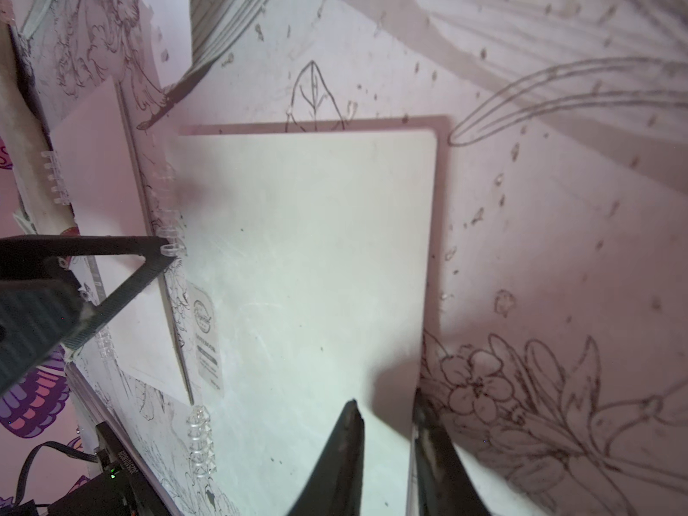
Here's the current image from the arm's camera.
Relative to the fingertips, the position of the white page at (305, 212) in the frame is higher.
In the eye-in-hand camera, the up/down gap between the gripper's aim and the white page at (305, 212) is 5 cm up.
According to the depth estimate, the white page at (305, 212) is 11 cm from the camera.
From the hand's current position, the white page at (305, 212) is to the left.
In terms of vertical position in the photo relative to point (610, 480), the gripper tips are further up.
